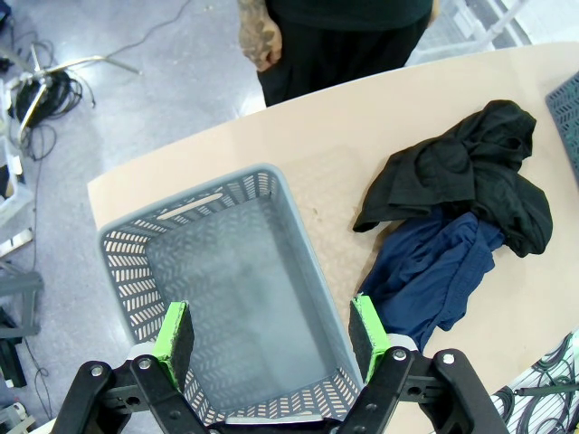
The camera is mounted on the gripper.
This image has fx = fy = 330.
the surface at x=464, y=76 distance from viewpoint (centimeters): 49.3
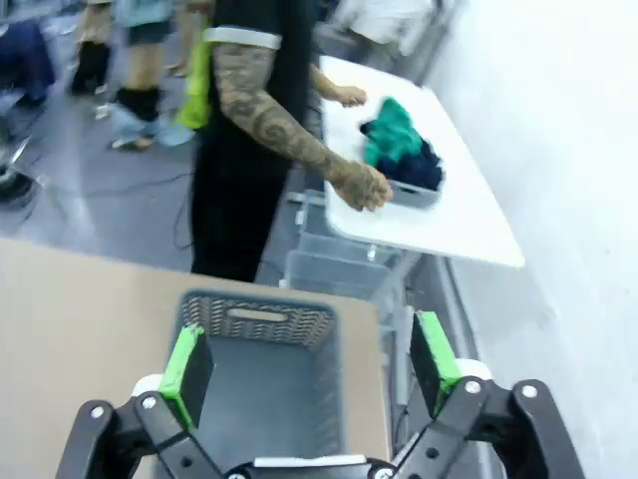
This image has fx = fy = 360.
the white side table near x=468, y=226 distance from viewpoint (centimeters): 95.2
